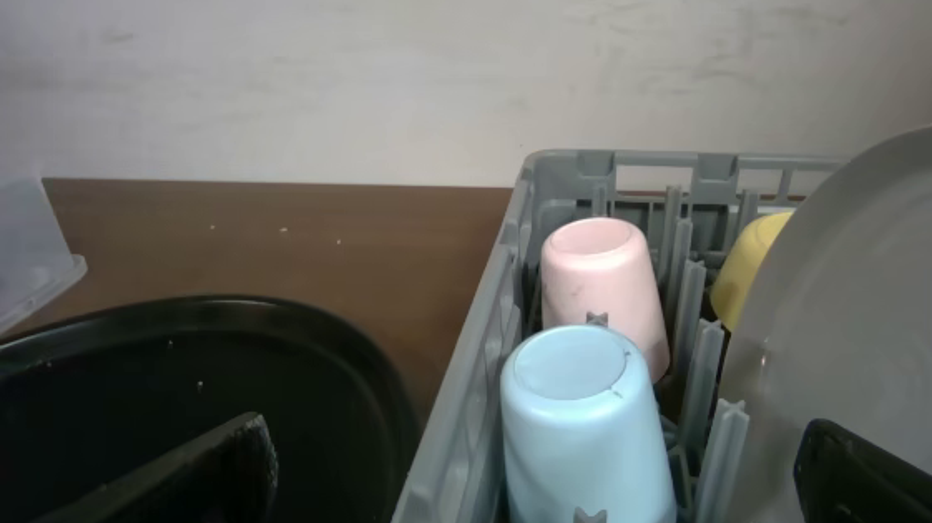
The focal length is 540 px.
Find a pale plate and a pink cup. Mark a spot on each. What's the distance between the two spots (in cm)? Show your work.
Pale plate: pixel (899, 339), depth ~ 20.3 cm
Pink cup: pixel (595, 271), depth ~ 27.5 cm
Difference in the image plane ~ 10.9 cm
Depth difference = 27.5 - 20.3 = 7.2 cm
Straight-line distance = sqrt(difference in the image plane**2 + depth difference**2) = sqrt(10.9**2 + 7.2**2) = 13.1 cm
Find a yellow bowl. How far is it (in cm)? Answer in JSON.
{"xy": [755, 241], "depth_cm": 31.9}
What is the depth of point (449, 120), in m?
0.602
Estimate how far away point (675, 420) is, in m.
0.302
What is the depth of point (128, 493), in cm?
6.4
